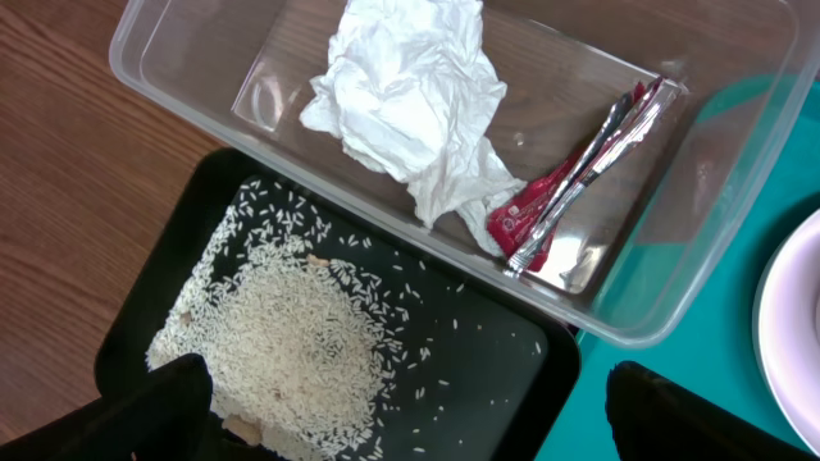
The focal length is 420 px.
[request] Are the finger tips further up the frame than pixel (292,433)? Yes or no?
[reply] yes
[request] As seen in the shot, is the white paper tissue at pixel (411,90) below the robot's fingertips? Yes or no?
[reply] no
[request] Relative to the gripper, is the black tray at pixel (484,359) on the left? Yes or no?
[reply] no
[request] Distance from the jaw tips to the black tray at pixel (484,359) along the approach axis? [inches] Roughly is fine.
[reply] 6
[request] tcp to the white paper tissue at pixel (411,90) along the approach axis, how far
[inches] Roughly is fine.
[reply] 8
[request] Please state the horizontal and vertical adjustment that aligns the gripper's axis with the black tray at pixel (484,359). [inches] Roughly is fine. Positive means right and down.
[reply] (2, 5)
